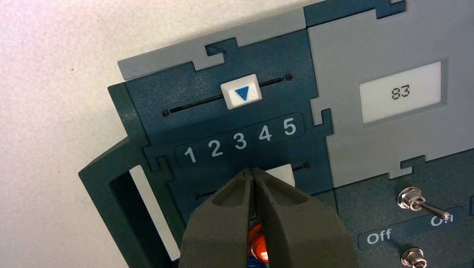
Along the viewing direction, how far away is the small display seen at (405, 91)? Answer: 5.6 in or so.
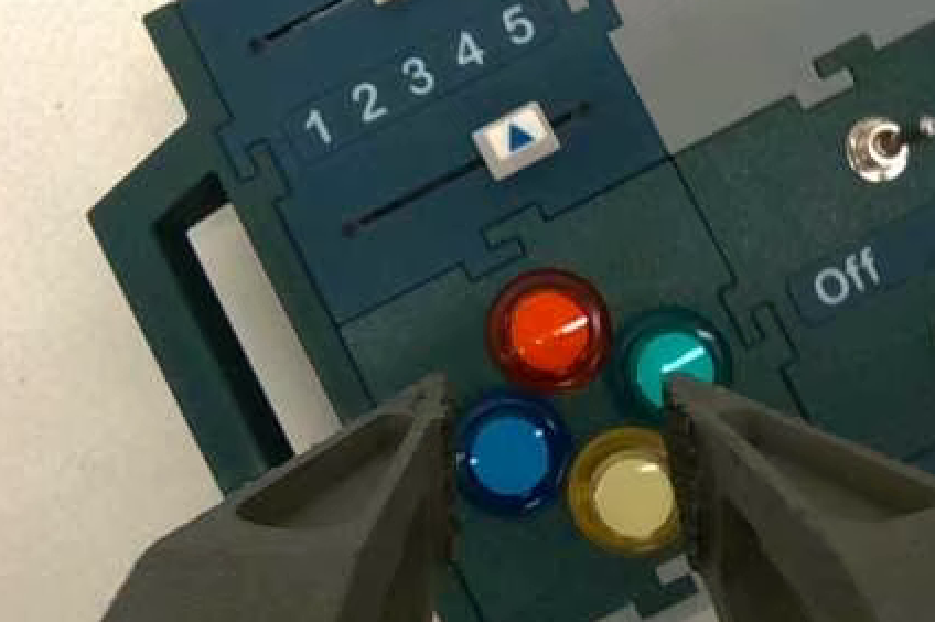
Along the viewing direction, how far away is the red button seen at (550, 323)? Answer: 9.6 in or so.
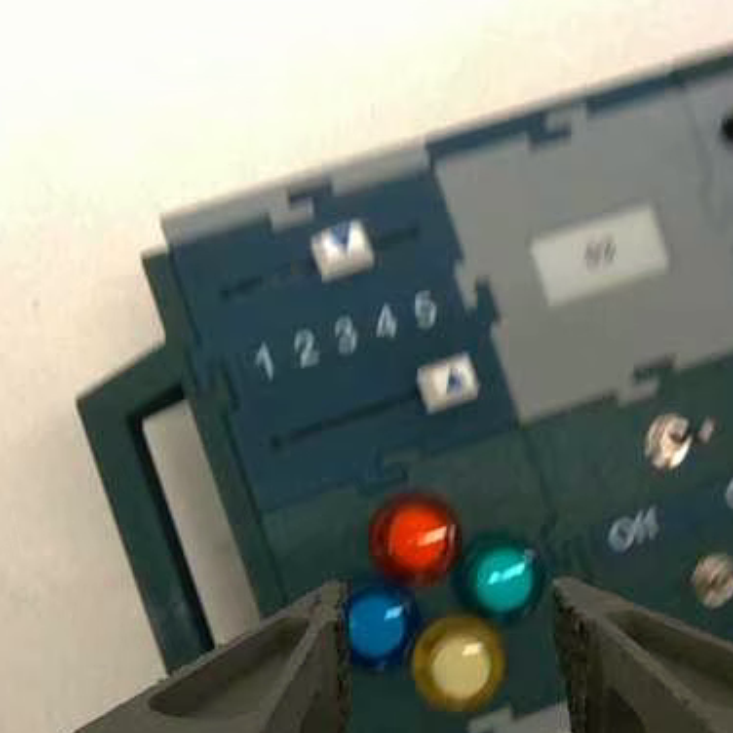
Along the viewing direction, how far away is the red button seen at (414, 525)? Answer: 11.5 in or so.
